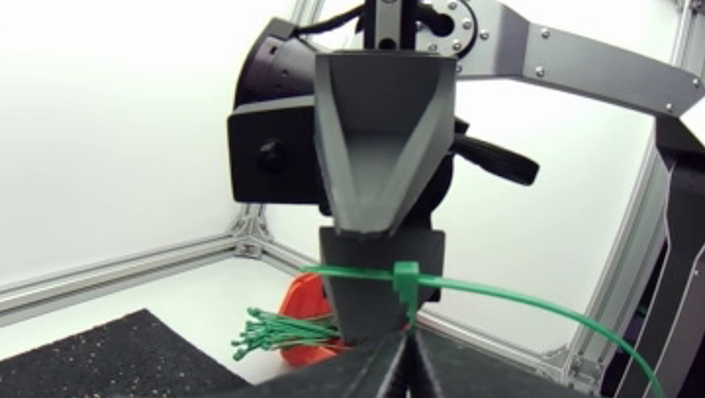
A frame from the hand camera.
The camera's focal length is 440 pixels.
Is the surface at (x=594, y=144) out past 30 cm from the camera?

yes

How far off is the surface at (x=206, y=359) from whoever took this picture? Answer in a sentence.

The estimated depth of the surface at (x=206, y=359) from the camera is 53.2 cm.

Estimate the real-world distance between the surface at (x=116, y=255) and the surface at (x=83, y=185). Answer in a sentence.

distance from the surface at (x=116, y=255) to the surface at (x=83, y=185) is roughly 14.9 cm

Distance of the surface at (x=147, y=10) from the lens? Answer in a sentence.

The surface at (x=147, y=10) is at a depth of 57.1 cm.

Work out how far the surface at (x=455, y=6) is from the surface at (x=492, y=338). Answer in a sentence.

The Euclidean distance from the surface at (x=455, y=6) to the surface at (x=492, y=338) measures 67.3 cm.

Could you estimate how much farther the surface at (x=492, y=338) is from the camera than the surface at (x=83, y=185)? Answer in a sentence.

Relative to the surface at (x=83, y=185), the surface at (x=492, y=338) is further back by 17.8 cm.

